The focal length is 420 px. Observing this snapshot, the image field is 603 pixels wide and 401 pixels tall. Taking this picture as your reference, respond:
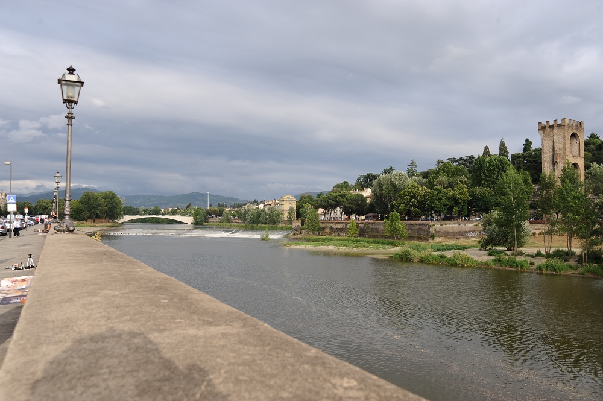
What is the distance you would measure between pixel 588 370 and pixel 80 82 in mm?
16944

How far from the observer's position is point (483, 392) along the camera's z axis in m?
10.4

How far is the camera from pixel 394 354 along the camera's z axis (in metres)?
12.8

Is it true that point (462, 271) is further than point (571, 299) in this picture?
Yes

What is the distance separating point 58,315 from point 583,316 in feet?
67.8

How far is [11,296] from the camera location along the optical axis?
24.8ft

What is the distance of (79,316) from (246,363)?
1.47 meters

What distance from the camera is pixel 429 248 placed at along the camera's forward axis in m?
46.8

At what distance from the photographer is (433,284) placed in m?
25.8

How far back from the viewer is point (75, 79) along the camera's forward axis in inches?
491

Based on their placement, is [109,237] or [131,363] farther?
[109,237]

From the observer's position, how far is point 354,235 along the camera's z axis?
6950 centimetres

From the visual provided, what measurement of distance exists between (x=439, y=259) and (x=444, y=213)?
989 inches

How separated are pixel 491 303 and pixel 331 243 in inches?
1578

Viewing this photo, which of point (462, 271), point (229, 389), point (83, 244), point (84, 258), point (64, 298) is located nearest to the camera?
point (229, 389)

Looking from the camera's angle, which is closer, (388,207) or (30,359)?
(30,359)

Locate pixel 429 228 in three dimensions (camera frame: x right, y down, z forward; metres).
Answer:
(17.59, 3.83, 58.03)

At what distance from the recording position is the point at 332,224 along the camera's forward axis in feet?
259

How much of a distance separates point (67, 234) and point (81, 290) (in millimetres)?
11477

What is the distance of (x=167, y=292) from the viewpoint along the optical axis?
3.81m

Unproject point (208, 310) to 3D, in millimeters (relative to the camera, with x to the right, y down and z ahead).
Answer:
(-709, 840, 3221)

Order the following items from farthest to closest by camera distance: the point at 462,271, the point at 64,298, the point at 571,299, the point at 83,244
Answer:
the point at 462,271, the point at 571,299, the point at 83,244, the point at 64,298

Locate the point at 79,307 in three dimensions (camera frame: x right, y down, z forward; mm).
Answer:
(-1664, 799, 3150)
